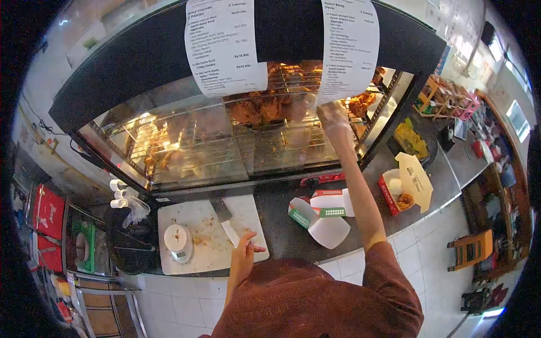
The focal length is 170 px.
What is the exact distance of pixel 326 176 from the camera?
60.8 centimetres

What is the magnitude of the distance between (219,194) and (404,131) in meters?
0.988

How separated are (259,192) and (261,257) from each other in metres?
0.249

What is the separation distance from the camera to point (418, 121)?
0.738m

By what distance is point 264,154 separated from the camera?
0.613 m

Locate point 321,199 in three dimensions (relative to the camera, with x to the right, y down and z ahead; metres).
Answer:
(0.162, 0.108, 0.592)

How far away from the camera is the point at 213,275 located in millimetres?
498

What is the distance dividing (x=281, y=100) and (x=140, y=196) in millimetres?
634

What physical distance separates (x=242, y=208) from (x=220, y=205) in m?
0.089

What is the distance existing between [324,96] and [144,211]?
0.720 m

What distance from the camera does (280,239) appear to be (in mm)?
586

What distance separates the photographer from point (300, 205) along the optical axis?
2.034ft

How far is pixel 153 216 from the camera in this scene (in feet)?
1.823

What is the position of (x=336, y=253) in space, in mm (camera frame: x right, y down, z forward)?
(214, 299, 534)

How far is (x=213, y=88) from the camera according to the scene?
186mm

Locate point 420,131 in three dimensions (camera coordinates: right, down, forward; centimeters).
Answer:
(83.5, -21.5, 72.8)

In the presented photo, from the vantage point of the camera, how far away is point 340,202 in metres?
0.583
